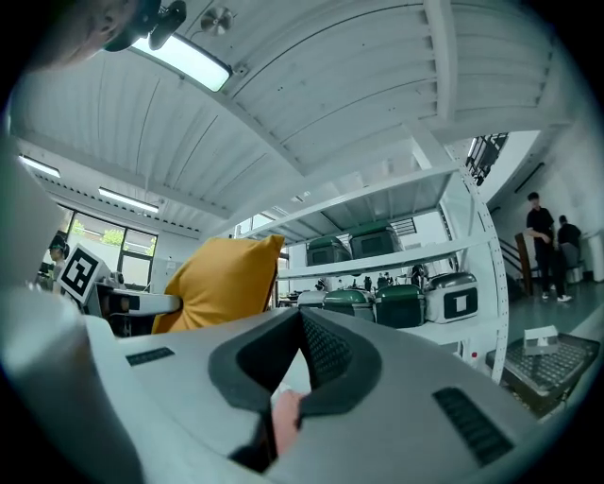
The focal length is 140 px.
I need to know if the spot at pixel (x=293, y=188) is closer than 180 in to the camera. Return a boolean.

true

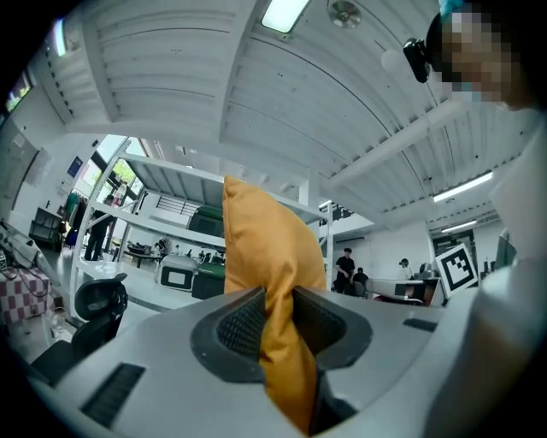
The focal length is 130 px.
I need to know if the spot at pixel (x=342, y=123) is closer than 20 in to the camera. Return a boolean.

false

